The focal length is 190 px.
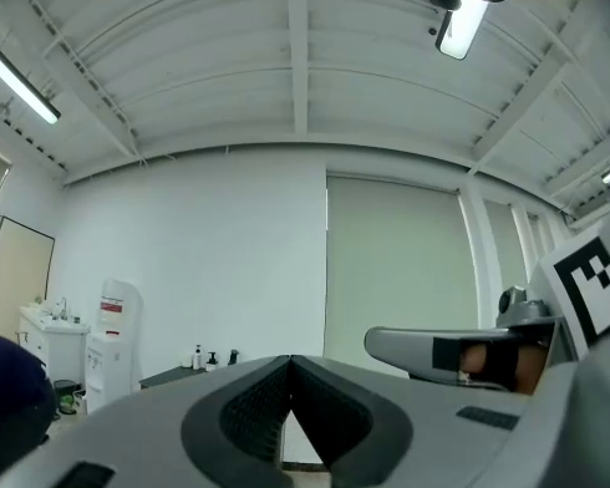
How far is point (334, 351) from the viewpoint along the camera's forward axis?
4.186ft

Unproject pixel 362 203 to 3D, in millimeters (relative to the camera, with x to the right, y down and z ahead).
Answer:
(552, -390, 1762)

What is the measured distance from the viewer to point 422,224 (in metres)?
1.70

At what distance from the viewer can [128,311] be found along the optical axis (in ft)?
3.70

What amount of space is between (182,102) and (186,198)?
0.95m

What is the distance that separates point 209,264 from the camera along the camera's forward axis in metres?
1.37

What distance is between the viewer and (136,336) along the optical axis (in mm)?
1125

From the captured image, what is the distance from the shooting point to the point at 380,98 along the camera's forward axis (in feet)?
4.60

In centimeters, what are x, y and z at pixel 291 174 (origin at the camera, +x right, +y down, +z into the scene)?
(-11.4, -63.7, 168.4)

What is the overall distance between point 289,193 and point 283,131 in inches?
24.48

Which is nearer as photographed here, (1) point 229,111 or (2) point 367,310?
(2) point 367,310

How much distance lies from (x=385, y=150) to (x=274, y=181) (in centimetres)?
118.4

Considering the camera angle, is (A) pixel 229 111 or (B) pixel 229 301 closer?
(B) pixel 229 301

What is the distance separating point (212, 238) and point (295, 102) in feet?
4.26

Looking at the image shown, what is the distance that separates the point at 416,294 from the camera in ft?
4.76

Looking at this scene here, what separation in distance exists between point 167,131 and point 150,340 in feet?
7.02

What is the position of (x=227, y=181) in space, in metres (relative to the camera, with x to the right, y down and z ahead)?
(-0.728, -0.611, 1.669)

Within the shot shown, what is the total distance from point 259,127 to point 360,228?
135.8 centimetres

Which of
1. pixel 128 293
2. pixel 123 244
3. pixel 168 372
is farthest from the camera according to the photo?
pixel 123 244

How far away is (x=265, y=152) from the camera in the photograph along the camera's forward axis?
5.897 feet

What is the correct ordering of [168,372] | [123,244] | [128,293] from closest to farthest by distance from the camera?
[168,372], [128,293], [123,244]

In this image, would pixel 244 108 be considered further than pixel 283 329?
Yes

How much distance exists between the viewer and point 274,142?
1.85 meters
